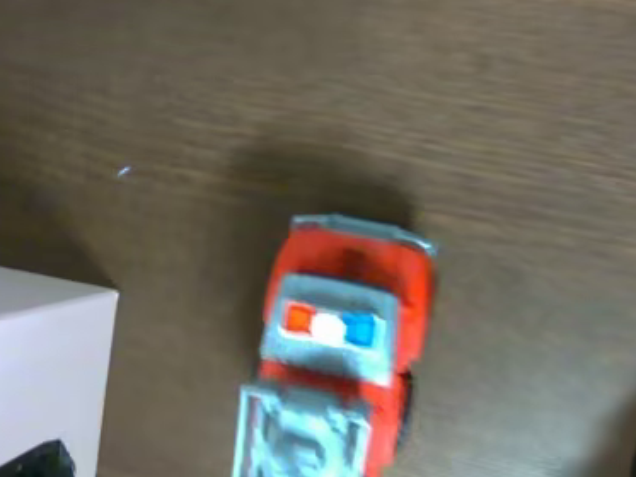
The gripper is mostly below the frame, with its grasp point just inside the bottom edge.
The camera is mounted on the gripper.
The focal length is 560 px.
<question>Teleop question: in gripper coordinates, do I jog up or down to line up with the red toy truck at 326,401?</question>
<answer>Down.</answer>
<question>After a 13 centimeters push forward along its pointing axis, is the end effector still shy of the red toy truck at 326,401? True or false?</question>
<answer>False.</answer>
